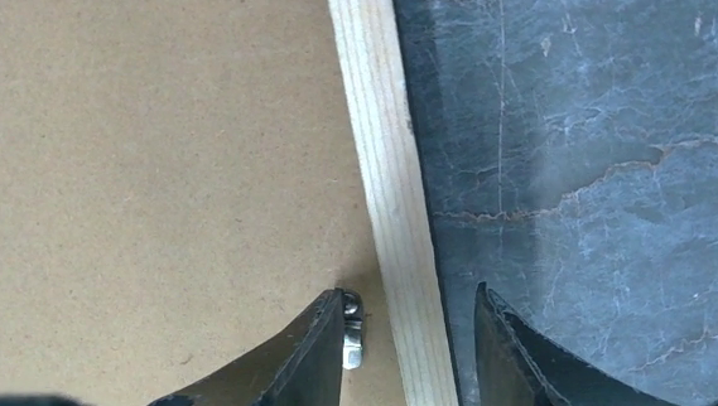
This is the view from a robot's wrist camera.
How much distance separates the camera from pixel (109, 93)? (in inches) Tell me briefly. Along the camera's viewing axis, pixel (109, 93) is 6.0 inches out.
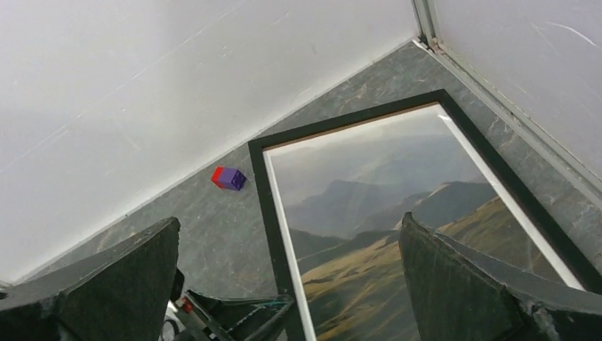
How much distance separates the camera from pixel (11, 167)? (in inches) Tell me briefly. Along the camera's viewing axis, pixel (11, 167) is 29.6 inches out.
